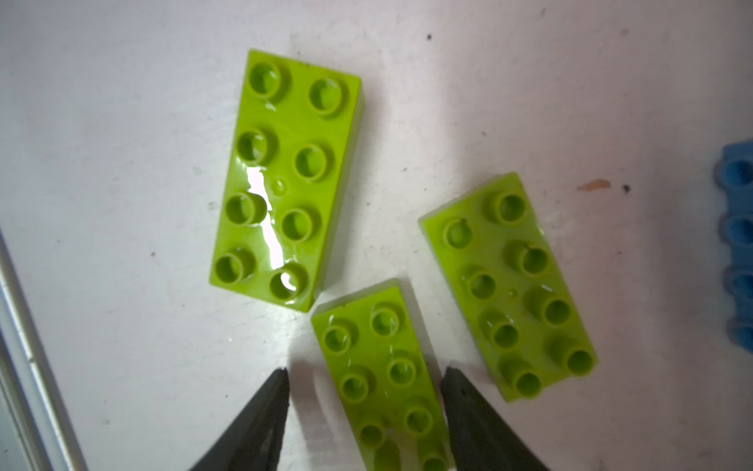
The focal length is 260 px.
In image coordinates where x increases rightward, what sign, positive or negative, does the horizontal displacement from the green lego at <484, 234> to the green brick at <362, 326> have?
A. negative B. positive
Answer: A.
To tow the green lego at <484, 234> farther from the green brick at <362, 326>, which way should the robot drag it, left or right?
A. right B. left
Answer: A.
